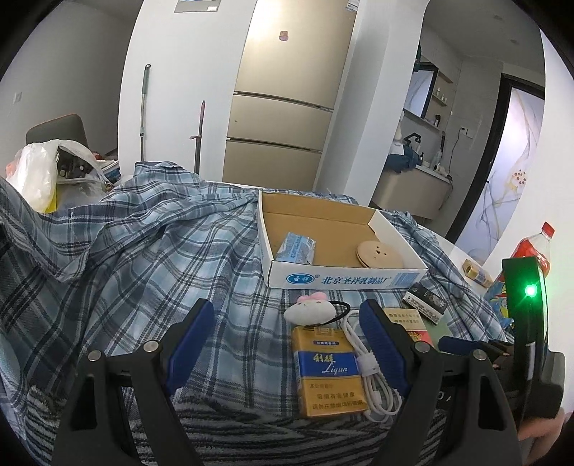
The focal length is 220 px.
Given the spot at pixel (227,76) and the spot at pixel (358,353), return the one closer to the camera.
spot at pixel (358,353)
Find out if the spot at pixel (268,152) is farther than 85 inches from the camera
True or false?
false
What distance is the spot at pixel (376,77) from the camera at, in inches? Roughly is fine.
39
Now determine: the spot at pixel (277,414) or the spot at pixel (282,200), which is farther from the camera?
spot at pixel (282,200)
